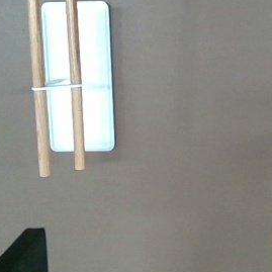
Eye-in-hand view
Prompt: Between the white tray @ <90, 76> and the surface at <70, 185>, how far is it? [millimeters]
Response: About 190 mm.

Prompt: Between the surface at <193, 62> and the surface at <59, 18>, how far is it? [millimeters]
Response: About 224 mm.

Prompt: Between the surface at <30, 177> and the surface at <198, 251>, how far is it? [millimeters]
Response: About 312 mm.

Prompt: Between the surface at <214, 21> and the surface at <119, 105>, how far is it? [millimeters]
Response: About 204 mm.

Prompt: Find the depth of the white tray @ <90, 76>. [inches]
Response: About 24.9 in.

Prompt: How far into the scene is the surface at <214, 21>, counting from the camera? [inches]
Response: About 23.6 in.

